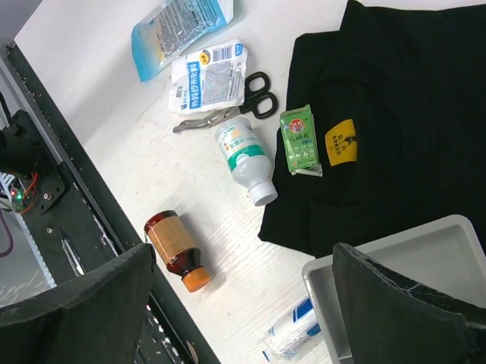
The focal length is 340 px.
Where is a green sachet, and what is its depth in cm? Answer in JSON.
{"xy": [300, 140], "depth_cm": 35.6}
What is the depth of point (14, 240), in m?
0.555
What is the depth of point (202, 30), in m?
0.457
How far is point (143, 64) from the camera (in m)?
0.500
